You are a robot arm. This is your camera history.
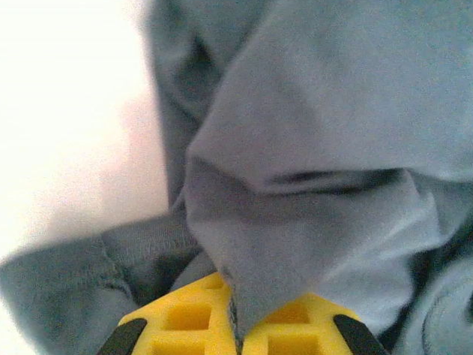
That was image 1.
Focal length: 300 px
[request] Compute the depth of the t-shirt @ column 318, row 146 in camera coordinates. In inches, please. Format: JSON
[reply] {"answer_in": 3.7}
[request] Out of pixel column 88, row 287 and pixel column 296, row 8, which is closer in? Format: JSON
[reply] {"answer": "pixel column 296, row 8"}
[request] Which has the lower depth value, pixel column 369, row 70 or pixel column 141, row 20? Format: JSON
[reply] {"answer": "pixel column 369, row 70"}
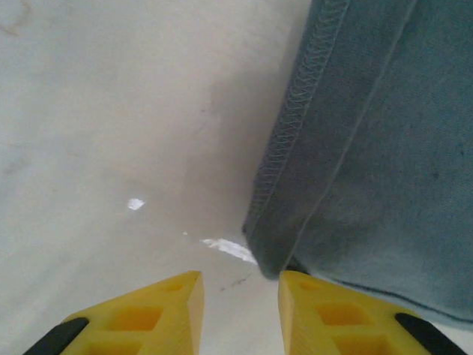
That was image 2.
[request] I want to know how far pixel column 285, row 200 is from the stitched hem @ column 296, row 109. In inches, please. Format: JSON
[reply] {"answer_in": 1.3}
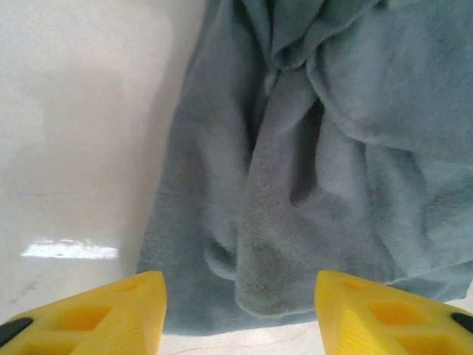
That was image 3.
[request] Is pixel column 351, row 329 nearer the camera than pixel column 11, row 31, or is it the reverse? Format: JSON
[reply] {"answer": "pixel column 351, row 329"}
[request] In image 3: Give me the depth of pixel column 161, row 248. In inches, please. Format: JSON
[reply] {"answer_in": 5.1}
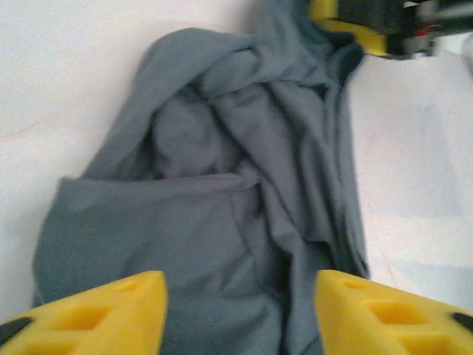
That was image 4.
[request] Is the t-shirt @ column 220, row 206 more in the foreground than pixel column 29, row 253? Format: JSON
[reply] {"answer": false}
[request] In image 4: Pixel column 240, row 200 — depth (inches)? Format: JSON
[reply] {"answer_in": 8.0}
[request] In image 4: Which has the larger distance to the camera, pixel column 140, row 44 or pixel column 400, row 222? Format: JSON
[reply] {"answer": "pixel column 400, row 222"}
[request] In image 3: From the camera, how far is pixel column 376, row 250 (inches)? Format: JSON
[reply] {"answer_in": 5.2}
